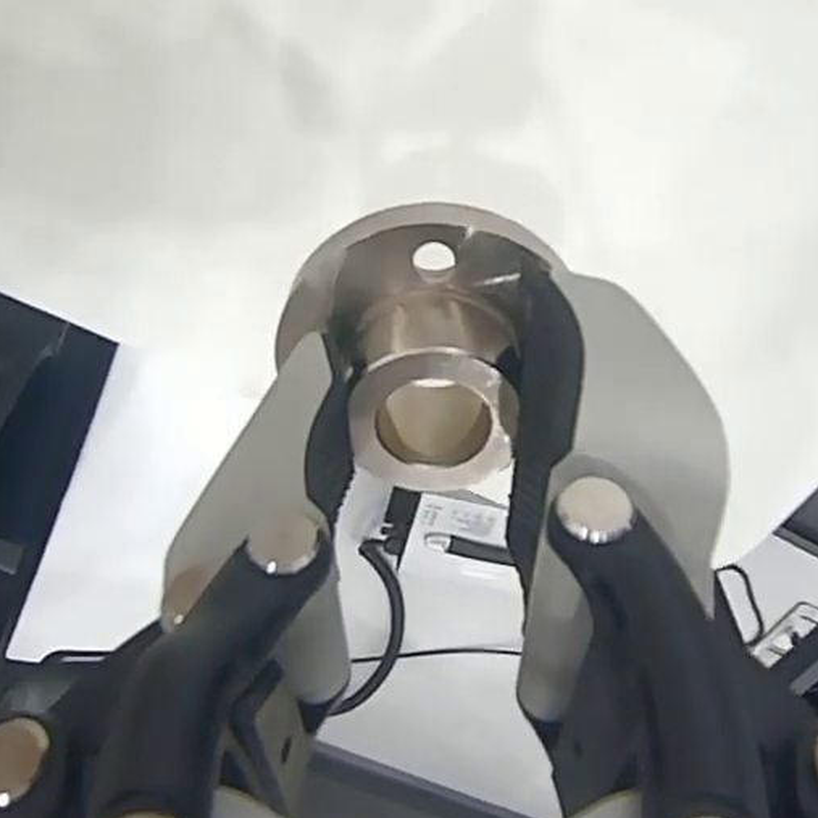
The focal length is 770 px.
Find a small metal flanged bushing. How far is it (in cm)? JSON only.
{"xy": [415, 294], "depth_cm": 12.1}
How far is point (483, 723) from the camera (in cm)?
121.2
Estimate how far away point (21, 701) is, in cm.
65.0
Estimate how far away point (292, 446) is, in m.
0.103
